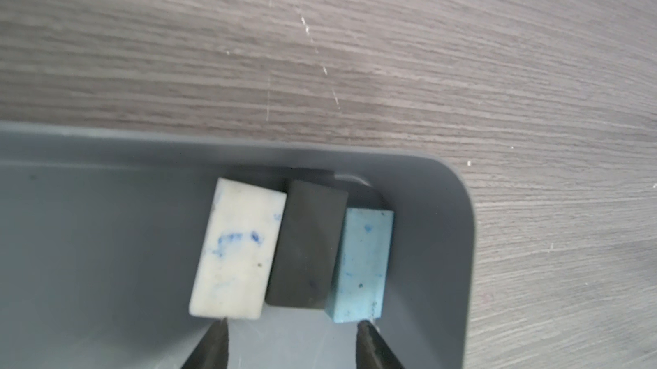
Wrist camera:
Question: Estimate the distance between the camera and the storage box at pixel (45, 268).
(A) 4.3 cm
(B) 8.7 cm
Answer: B

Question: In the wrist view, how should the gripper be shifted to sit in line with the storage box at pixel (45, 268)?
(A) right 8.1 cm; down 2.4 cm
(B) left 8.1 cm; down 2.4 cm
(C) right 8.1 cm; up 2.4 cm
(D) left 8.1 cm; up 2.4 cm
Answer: D

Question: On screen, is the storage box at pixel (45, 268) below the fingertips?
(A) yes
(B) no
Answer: B

